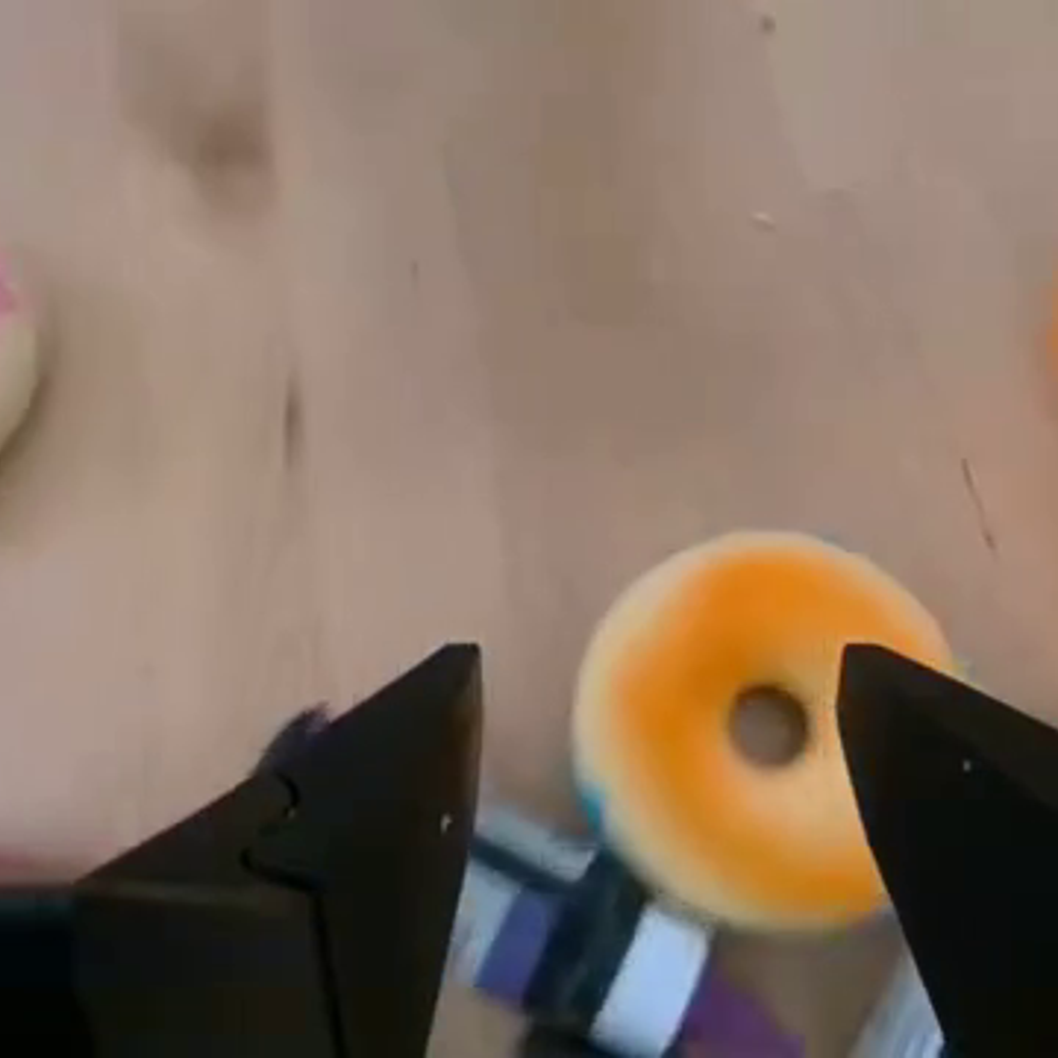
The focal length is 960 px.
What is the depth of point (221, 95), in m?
0.274
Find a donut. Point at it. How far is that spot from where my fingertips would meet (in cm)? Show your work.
Where the fingertips would meet: at (676, 686), depth ~ 10.9 cm
Donut: at (727, 630), depth ~ 19.7 cm
Forward = object depth - fingertip depth = 19.7 - 10.9 = 8.8 cm
Right of the fingertips ~ 1.9 cm
Down from the fingertips ~ 0.3 cm
Distance = sqrt(forward**2 + right**2 + down**2) = sqrt(8.8**2 + 1.9**2 + 0.3**2) = 9.0 cm
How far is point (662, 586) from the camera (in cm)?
19.9
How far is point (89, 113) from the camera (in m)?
0.276
